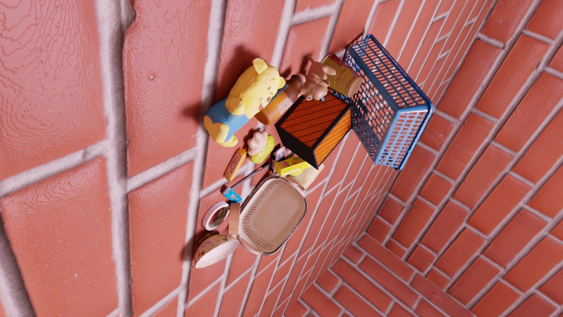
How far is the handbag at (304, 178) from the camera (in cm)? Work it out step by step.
Endpoints: (322, 164), (302, 189)
Physical size ~ 11.8 cm
Apparent size = sqrt((322 - 302)**2 + (189 - 164)**2) = 32 px
Focal length ~ 400 px
Depth = focal length * physical size / apparent size = 400 * 11.8 / 32 = 147.5 cm
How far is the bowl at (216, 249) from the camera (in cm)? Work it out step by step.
Endpoints: (195, 267), (238, 241)
Physical size ~ 15.0 cm
Apparent size = sqrt((238 - 195)**2 + (267 - 241)**2) = 50 px
Depth = focal length * physical size / apparent size = 400 * 15.0 / 50 = 120.0 cm
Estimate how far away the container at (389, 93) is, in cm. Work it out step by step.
Endpoints: (343, 58), (417, 142)
Physical size ~ 33.3 cm
Apparent size = sqrt((417 - 343)**2 + (142 - 58)**2) = 112 px
Depth = focal length * physical size / apparent size = 400 * 33.3 / 112 = 118.9 cm
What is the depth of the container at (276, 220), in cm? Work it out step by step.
Endpoints: (294, 183), (245, 247)
Physical size ~ 26.1 cm
Apparent size = sqrt((294 - 245)**2 + (247 - 183)**2) = 81 px
Depth = focal length * physical size / apparent size = 400 * 26.1 / 81 = 128.9 cm
